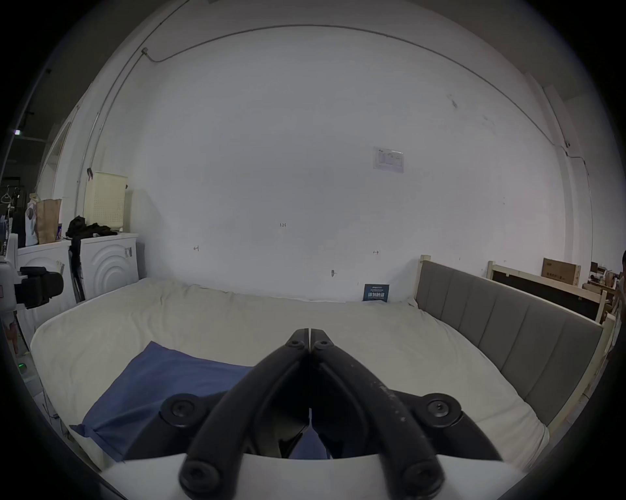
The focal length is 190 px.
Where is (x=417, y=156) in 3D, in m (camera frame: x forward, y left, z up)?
(1.093, -0.756, 0.687)

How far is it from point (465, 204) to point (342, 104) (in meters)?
1.22

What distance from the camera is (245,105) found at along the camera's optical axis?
3.446ft

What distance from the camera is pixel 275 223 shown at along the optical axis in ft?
3.79

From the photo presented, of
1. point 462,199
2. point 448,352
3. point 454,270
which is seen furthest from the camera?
point 462,199

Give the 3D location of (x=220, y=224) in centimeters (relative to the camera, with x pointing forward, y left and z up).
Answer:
(115.6, 63.5, 18.2)

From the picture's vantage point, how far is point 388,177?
111.6 cm

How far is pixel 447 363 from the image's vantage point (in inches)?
18.29

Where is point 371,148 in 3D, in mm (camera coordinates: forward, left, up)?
(1095, -398, 693)

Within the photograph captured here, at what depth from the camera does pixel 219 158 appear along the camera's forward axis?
1.10 metres

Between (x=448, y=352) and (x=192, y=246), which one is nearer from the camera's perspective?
(x=448, y=352)

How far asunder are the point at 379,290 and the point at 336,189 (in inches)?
28.75

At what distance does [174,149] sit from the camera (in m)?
1.09

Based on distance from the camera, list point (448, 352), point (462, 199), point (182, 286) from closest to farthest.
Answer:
point (448, 352)
point (182, 286)
point (462, 199)

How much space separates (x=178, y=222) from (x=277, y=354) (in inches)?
58.79

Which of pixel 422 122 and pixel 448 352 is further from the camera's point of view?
pixel 422 122

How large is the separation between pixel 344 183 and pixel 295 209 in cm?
35.5

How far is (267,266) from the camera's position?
1.18 metres

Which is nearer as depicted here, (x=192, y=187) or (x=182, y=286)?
(x=182, y=286)

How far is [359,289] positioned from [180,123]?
78.04 inches

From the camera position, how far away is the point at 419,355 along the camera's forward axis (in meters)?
0.55

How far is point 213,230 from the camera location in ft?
3.81

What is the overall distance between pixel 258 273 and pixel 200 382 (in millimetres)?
850
